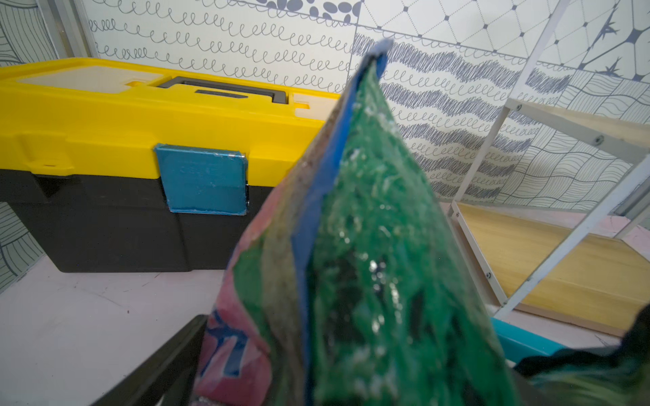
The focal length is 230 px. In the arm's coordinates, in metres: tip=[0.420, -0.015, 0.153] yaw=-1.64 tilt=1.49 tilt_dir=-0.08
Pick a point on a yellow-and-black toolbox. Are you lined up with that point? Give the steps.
Yellow-and-black toolbox: at (105, 123)
Where the gripper would land if lowered straight down: below the image
Offset right in the image ≈ -0.159 m
Offset up in the image ≈ 0.112 m
Image right, in the arm's axes = (cos(yaw), sin(yaw)) = (cos(-1.64), sin(-1.64)) = (-0.069, -0.998)
Image up, in the arm's axes = (-sin(yaw), cos(yaw)) = (0.998, -0.069)
Move = offset right × image right + offset up × image up = -0.159 × (-0.069, -0.998) + 0.112 × (0.998, -0.069) = (0.123, 0.151) m
Target = tip + move = (0.420, -0.015) + (0.123, 0.151) = (0.543, 0.136) m
Length of the move = √(0.123² + 0.151²) = 0.195 m
Lined up (within 0.02 m)? 0.195 ≥ 0.02, so no
